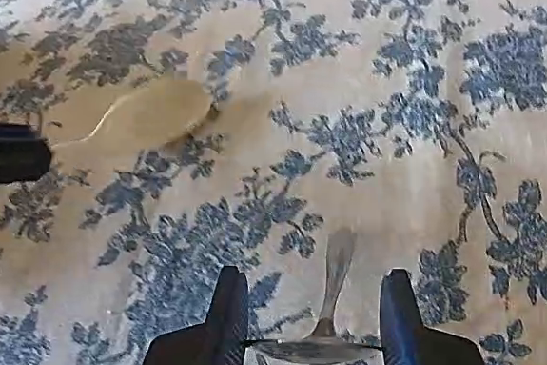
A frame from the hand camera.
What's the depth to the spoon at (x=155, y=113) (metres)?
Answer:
Roughly 0.301 metres.
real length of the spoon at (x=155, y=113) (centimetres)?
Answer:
7.8 centimetres or so.
